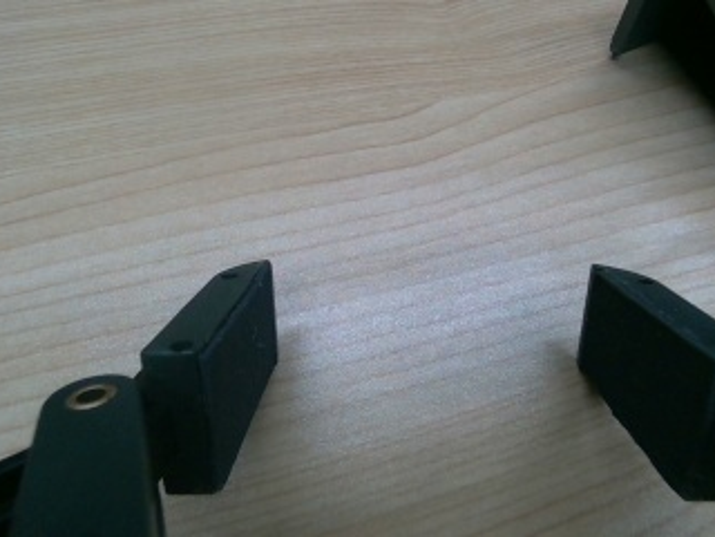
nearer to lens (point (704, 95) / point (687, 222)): point (687, 222)
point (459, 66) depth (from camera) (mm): 154
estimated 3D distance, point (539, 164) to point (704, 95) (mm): 64
